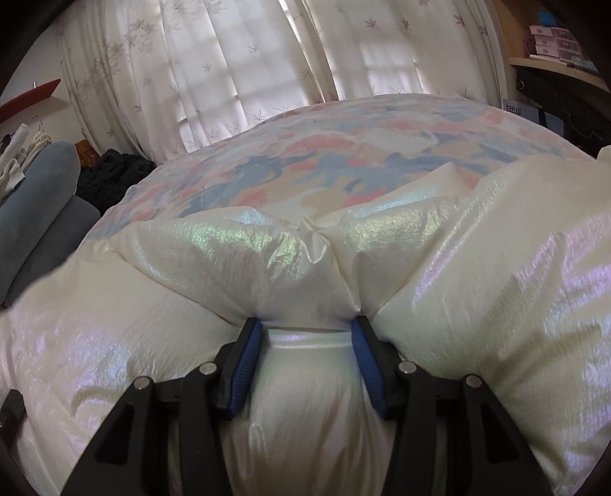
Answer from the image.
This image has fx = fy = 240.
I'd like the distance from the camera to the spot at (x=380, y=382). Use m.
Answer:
0.070
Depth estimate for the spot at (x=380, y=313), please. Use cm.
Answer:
11.0
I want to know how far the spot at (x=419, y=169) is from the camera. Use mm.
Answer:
240
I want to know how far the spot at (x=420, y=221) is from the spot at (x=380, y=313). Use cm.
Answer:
5.0
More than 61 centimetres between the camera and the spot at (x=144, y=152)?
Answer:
yep
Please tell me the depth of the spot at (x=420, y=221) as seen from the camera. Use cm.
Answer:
10.6
